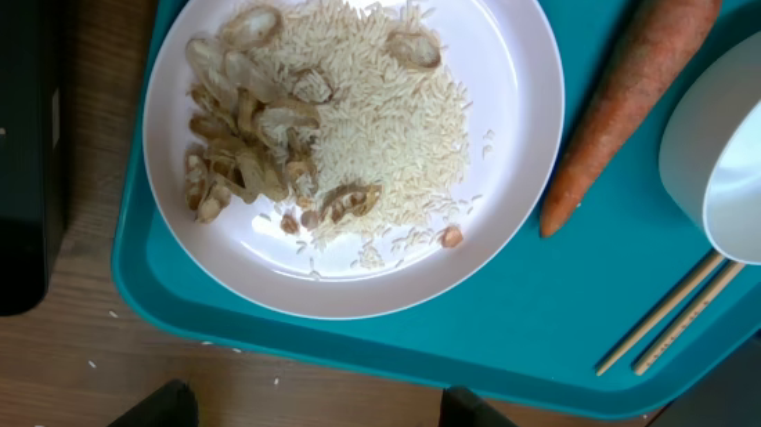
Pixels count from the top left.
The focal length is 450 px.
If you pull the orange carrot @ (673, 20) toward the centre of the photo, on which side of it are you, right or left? left
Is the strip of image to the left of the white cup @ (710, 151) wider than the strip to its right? yes
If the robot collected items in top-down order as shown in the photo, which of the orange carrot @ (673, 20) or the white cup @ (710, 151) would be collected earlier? the orange carrot
